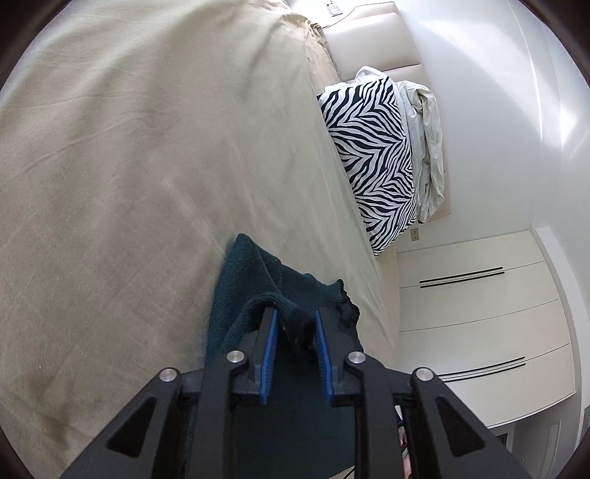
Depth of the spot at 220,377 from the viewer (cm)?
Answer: 6.3 cm
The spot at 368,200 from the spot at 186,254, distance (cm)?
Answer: 66.1 cm
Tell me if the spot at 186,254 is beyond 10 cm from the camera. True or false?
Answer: true
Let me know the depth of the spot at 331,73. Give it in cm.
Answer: 88.4 cm
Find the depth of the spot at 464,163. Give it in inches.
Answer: 56.7 in
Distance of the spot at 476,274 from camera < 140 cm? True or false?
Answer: false
